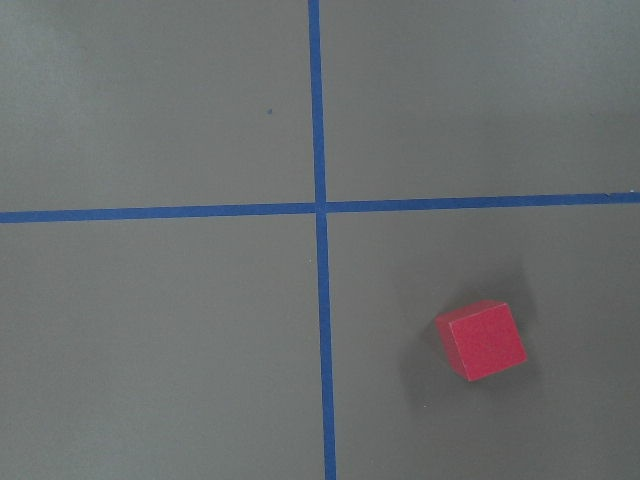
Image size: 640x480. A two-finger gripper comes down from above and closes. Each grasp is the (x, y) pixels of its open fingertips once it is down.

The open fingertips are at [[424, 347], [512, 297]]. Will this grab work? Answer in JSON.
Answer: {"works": true}

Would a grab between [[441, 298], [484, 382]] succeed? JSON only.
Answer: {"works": true}

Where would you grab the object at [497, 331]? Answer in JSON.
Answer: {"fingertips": [[454, 382], [497, 293]]}

